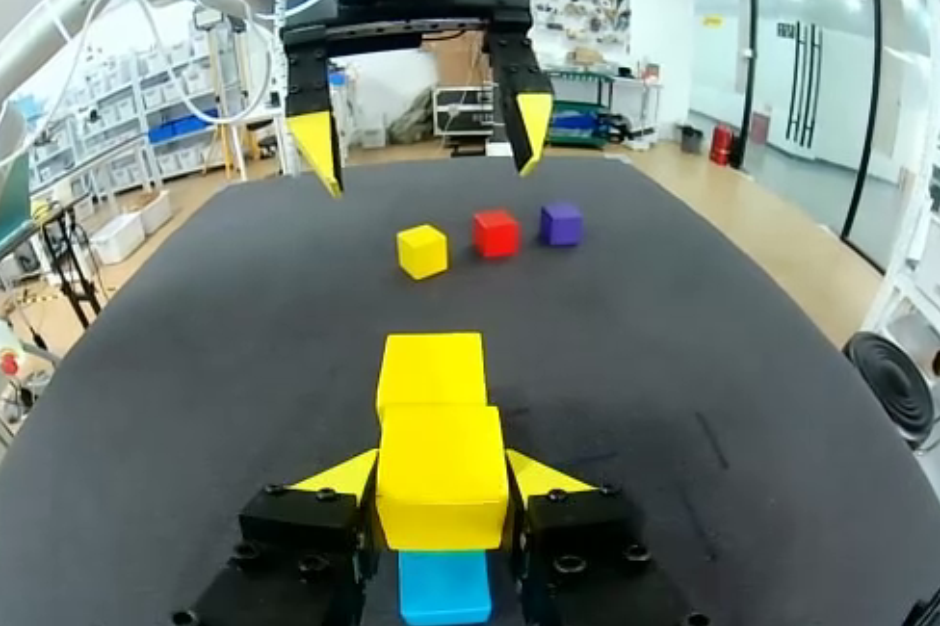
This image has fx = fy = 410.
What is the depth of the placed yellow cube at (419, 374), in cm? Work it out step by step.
Actual size ~ 3.0 cm
Edges: (378, 378), (484, 370)
Size in pixels = sqrt((484 - 378)**2 + (378 - 370)**2) = 106 px
Depth = focal length * actual size / size in pixels = 410 * 3.0 / 106 = 11.6 cm
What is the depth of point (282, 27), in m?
0.163
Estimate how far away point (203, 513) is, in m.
0.155
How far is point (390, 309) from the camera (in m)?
0.293
